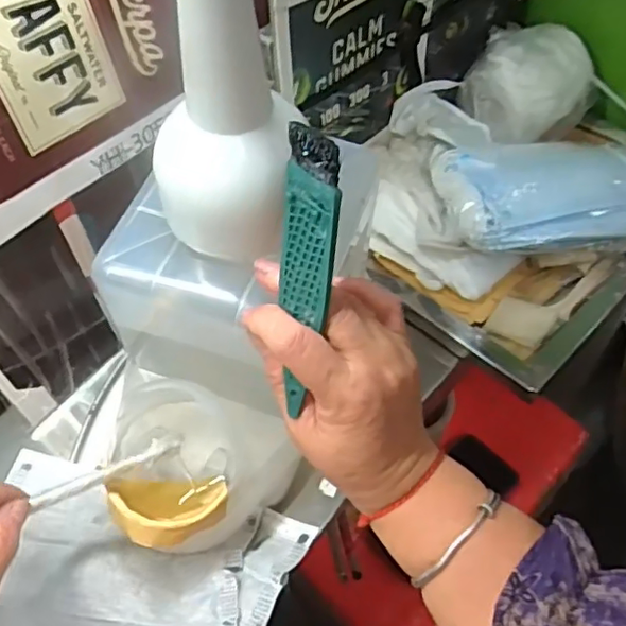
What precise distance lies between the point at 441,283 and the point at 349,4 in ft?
0.76

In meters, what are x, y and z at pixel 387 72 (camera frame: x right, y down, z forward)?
(0.065, -0.209, 0.553)

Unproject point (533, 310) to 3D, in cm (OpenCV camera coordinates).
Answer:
(18.4, -0.2, 53.2)

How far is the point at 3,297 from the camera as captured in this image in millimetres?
432

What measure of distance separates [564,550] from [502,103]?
440 mm

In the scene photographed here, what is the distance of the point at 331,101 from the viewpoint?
51.7 centimetres

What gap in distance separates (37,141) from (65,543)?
0.25 meters

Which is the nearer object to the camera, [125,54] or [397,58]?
[125,54]

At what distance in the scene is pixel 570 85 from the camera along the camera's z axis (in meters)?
0.60

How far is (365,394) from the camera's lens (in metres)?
0.30

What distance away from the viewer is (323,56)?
481 millimetres

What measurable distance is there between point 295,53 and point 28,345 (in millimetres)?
288

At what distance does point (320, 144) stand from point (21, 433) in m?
0.36

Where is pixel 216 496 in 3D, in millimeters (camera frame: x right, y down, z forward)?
(-59, 112, 391)

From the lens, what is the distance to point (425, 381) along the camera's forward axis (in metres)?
0.53

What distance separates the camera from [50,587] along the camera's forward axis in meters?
0.39

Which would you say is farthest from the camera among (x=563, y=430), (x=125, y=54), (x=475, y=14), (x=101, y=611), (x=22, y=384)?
(x=563, y=430)

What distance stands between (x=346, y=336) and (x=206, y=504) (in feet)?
0.51

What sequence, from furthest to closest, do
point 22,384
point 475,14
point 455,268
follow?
point 475,14, point 455,268, point 22,384

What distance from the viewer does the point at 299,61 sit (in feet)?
1.52

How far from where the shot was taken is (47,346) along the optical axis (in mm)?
484

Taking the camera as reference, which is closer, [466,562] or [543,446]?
[466,562]
